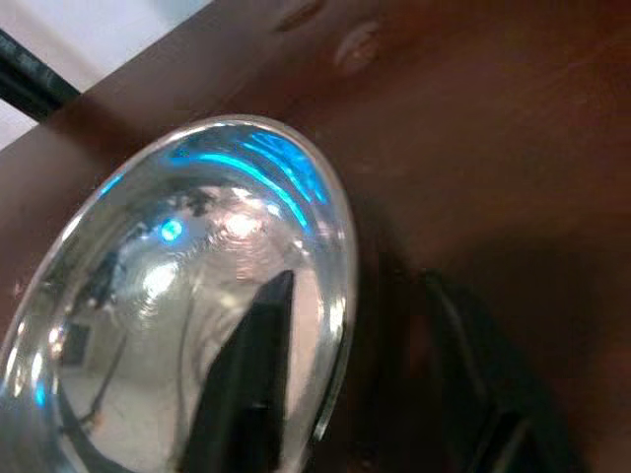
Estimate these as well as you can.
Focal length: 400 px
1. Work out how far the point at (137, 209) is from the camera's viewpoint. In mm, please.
189 mm
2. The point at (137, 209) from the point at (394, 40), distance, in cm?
15.5 cm
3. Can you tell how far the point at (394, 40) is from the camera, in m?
0.207 m
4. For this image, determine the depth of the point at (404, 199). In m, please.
0.154 m
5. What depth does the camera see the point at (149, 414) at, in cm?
15.6 cm
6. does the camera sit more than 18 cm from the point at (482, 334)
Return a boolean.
False
